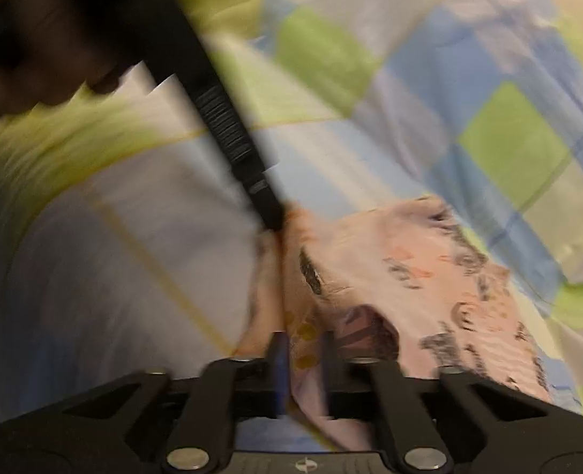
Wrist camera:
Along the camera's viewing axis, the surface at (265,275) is 21.2 cm out.
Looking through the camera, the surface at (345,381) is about 9.5 cm away.
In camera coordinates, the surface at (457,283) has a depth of 33.7 cm.
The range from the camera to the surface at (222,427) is 6.6 cm.
